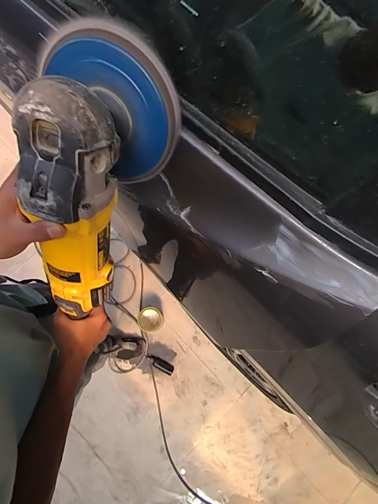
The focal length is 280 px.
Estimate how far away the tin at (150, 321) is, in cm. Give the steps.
Opposite edges: (137, 319), (163, 319)
Physical size ≈ 12.7 cm
Apparent size = 163 − 137 = 26 px
Distance = focal length × physical size / apparent size = 280 × 12.7 / 26 = 136.8 cm
